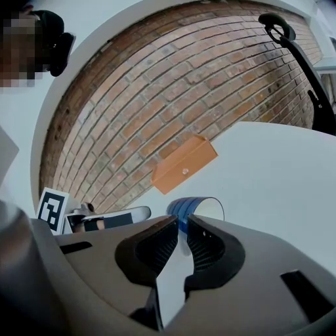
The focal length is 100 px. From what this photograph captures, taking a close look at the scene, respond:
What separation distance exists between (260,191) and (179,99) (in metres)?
0.411

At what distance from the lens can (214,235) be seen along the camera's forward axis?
0.059 m

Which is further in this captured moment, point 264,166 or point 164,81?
point 164,81

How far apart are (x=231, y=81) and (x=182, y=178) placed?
48.1 cm

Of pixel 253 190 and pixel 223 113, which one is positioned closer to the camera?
pixel 253 190

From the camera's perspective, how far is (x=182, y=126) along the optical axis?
40.1 cm

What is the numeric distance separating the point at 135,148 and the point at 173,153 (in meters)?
0.175

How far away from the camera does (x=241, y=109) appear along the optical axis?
1.150 feet

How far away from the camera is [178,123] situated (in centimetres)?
39.6

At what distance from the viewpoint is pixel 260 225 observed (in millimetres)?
98

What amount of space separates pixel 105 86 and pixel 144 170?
43.0 centimetres

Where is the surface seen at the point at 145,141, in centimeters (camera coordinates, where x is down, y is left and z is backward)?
(-11.7, 9.8, -43.0)

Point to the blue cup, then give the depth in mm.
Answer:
(185, 204), 144 mm

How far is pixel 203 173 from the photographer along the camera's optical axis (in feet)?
0.969

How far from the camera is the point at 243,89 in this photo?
309 mm

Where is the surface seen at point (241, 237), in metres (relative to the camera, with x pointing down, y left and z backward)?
(0.050, -0.051, -0.051)

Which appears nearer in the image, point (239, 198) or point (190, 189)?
point (239, 198)

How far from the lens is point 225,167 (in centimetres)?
24.3
